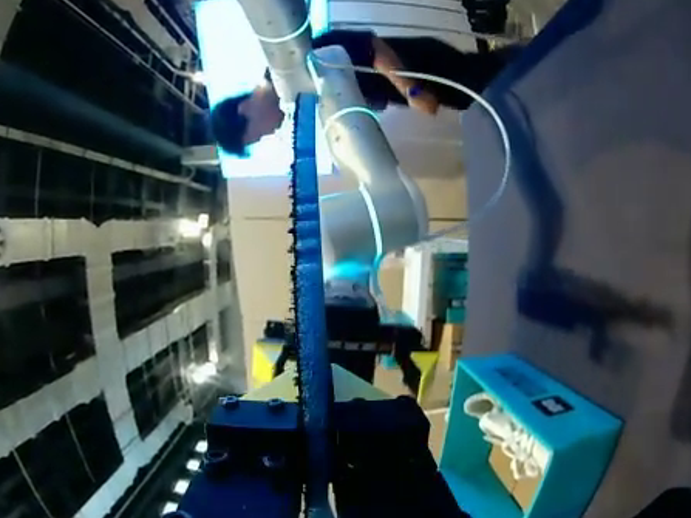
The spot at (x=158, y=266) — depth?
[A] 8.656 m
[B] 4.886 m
B
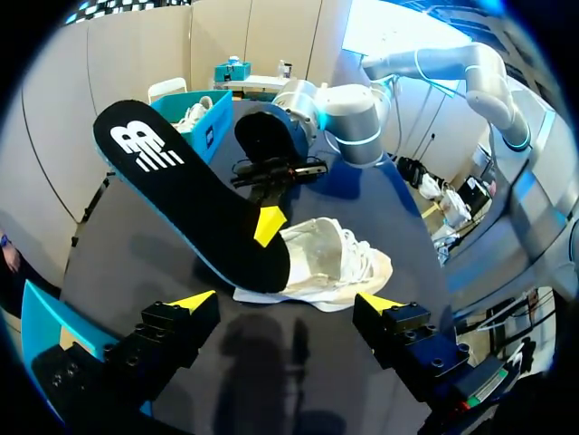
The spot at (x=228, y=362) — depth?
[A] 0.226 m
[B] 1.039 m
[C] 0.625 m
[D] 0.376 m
A
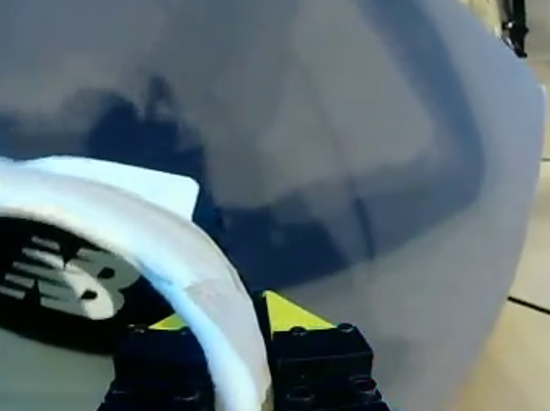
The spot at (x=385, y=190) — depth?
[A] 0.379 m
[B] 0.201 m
A
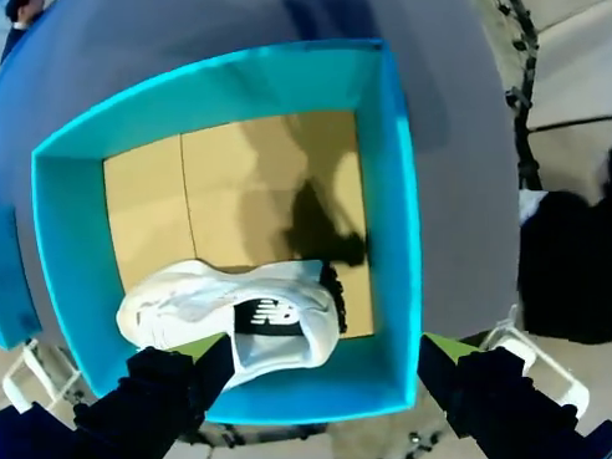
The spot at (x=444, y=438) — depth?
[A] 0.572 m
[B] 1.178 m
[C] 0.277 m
B
